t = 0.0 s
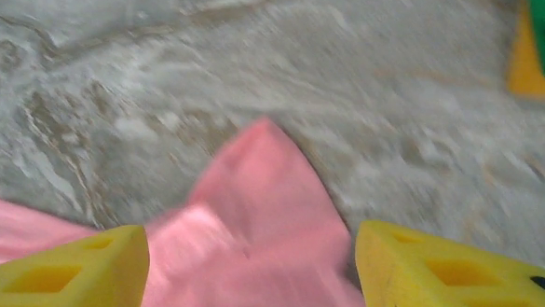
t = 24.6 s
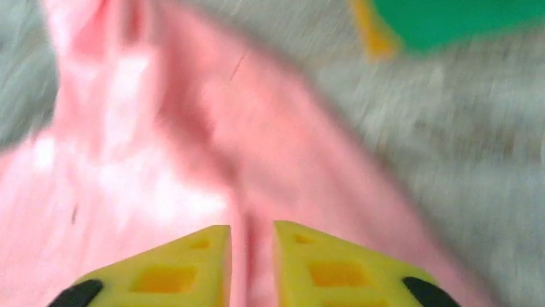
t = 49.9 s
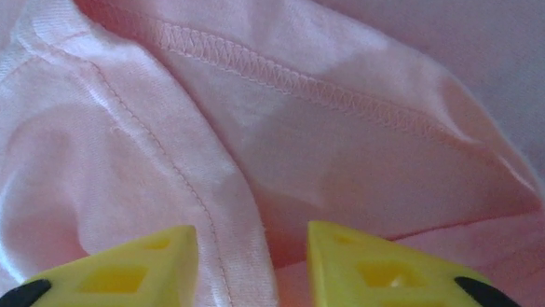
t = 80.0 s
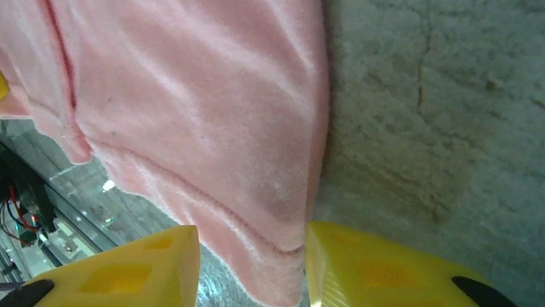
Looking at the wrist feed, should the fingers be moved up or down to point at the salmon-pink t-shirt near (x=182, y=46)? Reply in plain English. Up, in the image.
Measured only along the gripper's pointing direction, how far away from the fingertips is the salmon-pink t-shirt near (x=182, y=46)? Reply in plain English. Roughly 2.9 cm.
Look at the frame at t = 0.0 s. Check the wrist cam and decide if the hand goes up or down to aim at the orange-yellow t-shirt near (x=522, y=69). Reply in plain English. The gripper should go up.
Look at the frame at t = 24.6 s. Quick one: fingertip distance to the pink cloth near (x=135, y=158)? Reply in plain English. Something like 12.6 cm.
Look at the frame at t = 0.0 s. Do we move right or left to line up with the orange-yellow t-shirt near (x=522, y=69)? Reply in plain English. It's right for the orange-yellow t-shirt near (x=522, y=69).
